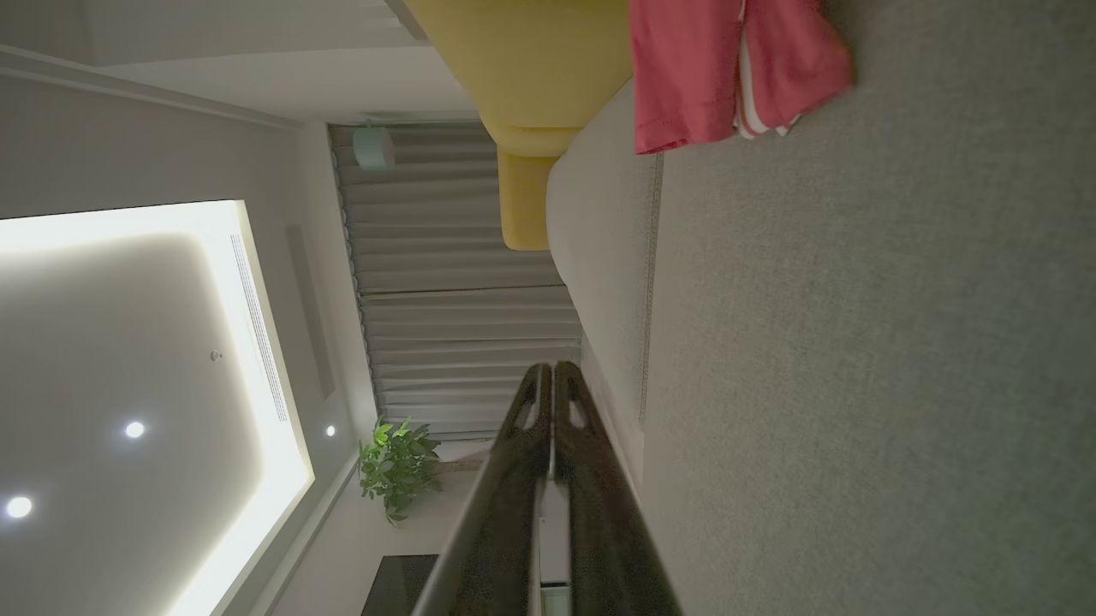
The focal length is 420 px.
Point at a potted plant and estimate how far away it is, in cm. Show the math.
Position in the image: (397, 459)
Opposite edges: (396, 428), (402, 519)
Apparent size = √((402 − 396)² + (519 − 428)²) = 91 px
Actual size ≈ 69.1 cm
Depth = focal length × actual size ÷ apparent size = 420 × 69.1 ÷ 91 = 318.9 cm
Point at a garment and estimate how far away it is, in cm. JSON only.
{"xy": [740, 62], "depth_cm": 17.6}
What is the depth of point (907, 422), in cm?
13.0
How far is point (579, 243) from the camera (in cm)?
108.8
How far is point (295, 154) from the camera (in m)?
3.07
